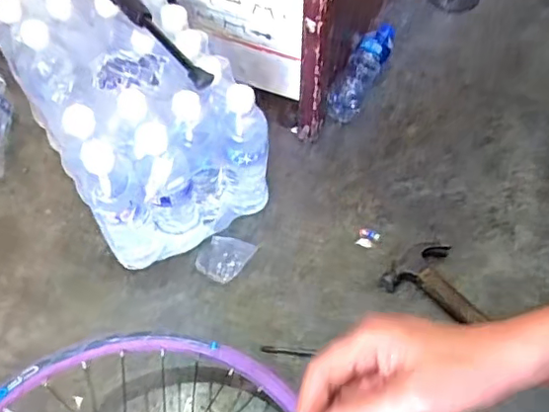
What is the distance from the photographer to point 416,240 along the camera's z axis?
2.727 feet

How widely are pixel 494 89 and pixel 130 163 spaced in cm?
69.1

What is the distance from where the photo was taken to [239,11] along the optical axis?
34.21 inches

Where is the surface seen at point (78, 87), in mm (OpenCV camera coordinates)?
(-232, -140, 693)

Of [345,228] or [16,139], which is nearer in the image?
[345,228]

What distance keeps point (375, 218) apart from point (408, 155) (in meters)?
0.139

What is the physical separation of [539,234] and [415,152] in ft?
0.751

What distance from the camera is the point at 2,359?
28.89 inches

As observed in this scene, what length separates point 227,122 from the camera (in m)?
0.708

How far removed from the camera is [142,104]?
69.8 cm

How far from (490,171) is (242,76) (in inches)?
16.91

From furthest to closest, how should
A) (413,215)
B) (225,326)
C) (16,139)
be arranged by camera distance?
(16,139) > (413,215) > (225,326)

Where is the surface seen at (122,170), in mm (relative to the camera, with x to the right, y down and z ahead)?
(-173, -40, 663)

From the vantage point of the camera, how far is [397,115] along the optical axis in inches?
38.20

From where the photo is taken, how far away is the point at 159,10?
0.788 meters

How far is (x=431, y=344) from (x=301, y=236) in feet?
1.572

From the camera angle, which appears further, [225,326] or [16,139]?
[16,139]

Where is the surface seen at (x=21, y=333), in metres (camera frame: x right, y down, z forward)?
(-0.332, 0.168, 0.760)

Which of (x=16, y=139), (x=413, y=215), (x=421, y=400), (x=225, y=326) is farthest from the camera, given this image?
(x=16, y=139)

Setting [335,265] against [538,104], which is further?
[538,104]

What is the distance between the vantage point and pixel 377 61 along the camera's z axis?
98.8cm

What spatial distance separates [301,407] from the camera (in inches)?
13.89

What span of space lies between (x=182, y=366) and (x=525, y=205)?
1.860 ft
